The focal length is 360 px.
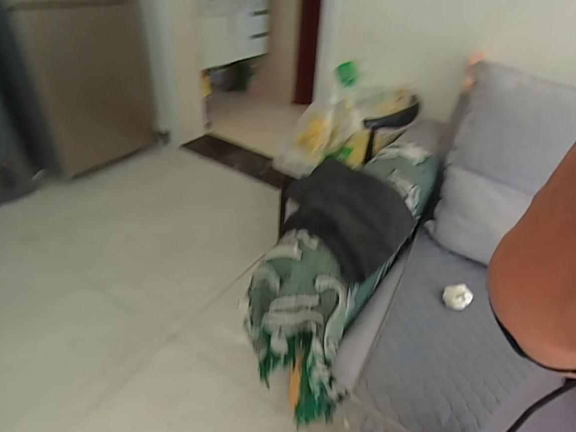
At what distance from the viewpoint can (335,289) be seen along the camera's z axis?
2.227ft

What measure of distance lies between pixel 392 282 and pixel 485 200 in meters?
0.349

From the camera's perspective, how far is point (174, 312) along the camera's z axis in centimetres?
147.9

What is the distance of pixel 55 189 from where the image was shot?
79.96 inches

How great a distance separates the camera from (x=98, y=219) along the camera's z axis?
74.36 inches

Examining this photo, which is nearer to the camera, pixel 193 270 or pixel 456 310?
pixel 456 310

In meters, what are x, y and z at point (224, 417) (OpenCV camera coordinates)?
(-0.174, 0.569, 1.054)

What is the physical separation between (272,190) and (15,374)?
1.334 meters

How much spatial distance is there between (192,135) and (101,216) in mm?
1121

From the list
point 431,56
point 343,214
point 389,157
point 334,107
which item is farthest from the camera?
point 431,56

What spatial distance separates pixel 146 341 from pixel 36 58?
1.378m

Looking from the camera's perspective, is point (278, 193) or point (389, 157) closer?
point (389, 157)

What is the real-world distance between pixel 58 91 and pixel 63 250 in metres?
0.824

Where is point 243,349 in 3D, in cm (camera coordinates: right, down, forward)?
(-13.5, 42.4, 117.5)

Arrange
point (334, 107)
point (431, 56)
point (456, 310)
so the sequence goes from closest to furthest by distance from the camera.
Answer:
point (456, 310)
point (334, 107)
point (431, 56)

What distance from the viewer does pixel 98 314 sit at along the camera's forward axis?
1445 millimetres

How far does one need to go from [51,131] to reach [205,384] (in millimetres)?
1647

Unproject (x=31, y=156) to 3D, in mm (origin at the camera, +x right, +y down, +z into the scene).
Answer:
(-1300, -306, 2007)

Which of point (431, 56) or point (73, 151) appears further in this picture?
point (73, 151)

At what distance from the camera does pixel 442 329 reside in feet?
2.711

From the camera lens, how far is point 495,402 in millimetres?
687

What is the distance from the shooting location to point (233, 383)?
1123 mm

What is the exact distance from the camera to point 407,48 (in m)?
1.363
